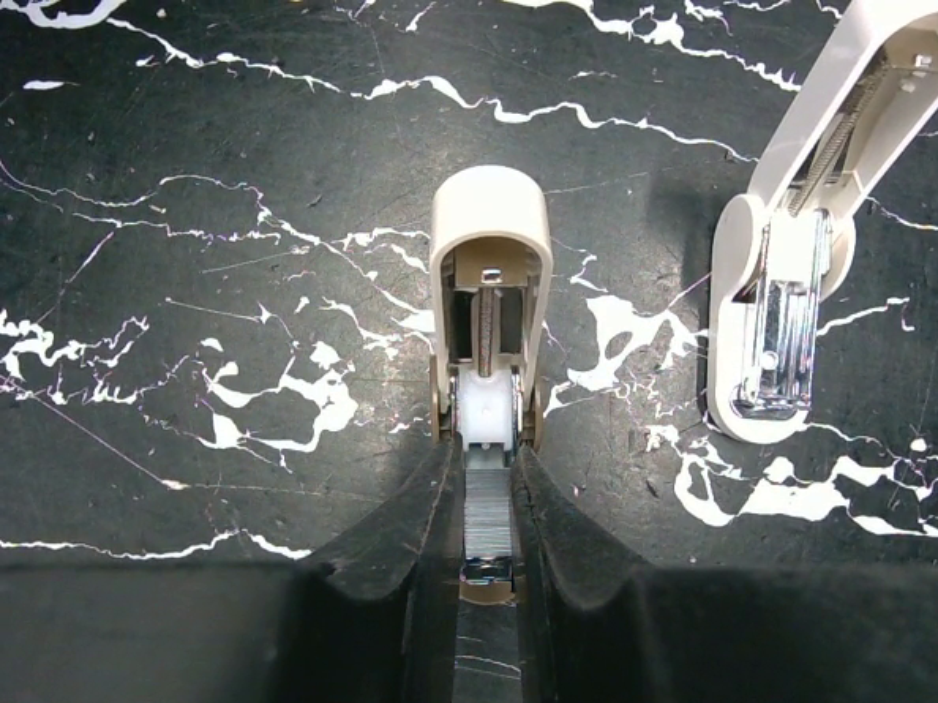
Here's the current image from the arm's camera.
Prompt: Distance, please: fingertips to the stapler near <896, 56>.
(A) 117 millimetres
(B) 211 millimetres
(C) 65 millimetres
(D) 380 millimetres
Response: A

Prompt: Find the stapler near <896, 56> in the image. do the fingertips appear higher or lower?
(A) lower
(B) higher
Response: A

